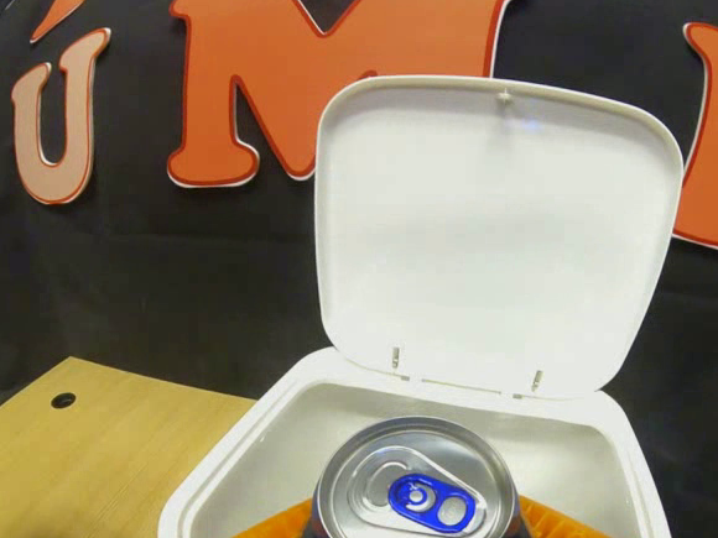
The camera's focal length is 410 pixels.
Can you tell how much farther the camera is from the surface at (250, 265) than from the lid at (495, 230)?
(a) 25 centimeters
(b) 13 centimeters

(a) 25 centimeters

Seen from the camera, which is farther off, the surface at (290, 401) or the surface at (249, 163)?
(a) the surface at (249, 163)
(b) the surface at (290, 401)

(a) the surface at (249, 163)

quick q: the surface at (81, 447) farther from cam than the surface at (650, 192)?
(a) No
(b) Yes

(b) Yes

